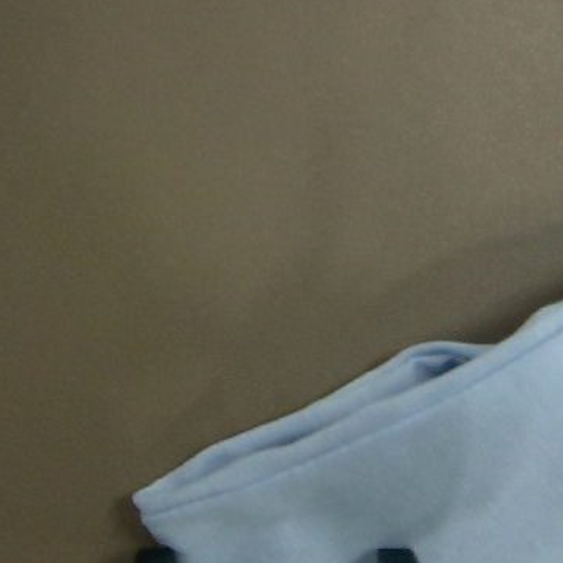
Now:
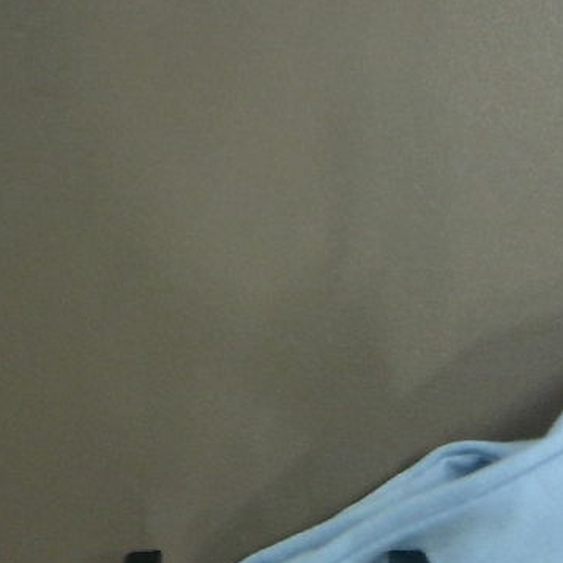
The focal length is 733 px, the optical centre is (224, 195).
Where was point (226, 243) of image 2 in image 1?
[205, 132]
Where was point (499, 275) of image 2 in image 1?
[479, 183]
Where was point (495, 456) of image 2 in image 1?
[466, 356]
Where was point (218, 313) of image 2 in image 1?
[193, 202]
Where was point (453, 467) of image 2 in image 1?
[423, 367]
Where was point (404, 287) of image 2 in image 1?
[383, 189]
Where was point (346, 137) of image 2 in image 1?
[334, 34]
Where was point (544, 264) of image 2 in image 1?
[524, 176]
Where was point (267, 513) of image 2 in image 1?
[231, 405]
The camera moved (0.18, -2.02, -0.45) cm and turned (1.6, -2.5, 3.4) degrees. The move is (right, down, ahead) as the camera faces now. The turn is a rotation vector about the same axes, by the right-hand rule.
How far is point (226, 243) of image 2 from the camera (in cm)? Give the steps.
Same point in image 1: (205, 132)
Lens distortion: small
Without the rotation = (205, 132) rotated by (-1.6, 2.5, -3.4) degrees = (234, 153)
Parallax in y = 153 - 243 = -90 px
Pixels from centre = 153 - 195 = -42 px
Depth = (focal length * move down - pixels from centre * move ahead) / parallax = (733 * (-2.02) - (-42) * (-0.45)) / (-90) = (-1480.66 - 18.9) / (-90) = -1499.56 / (-90) = 16.7 cm
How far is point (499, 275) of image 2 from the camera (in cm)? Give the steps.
Same point in image 1: (479, 183)
Lens distortion: small
Without the rotation = (479, 183) rotated by (-1.6, 2.5, -3.4) degrees = (515, 187)
Parallax in y = 187 - 275 = -88 px
Pixels from centre = 187 - 195 = -8 px
Depth = (focal length * move down - pixels from centre * move ahead) / parallax = (733 * (-2.02) - (-8) * (-0.45)) / (-88) = (-1480.66 - 3.6) / (-88) = -1484.26 / (-88) = 16.9 cm
